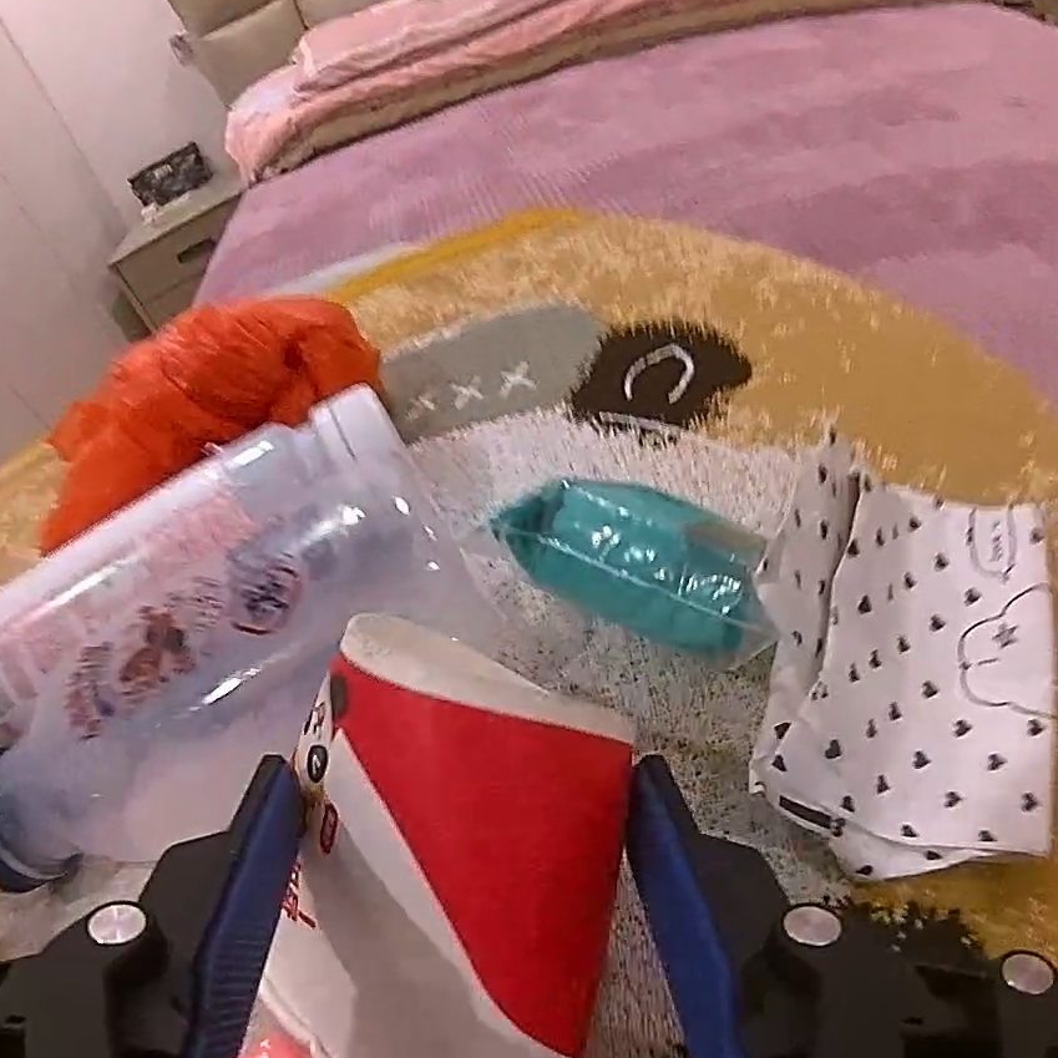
How wide should I open the fingers to get around the teal packet? Answer: 0.028 meters, roughly.
In the real world, how long is the teal packet? Answer: Around 0.055 meters, longest side.
From the teal packet located at x=633, y=563, how far is the heart-print paper bag located at x=920, y=669? Answer: It's about 0.063 meters.
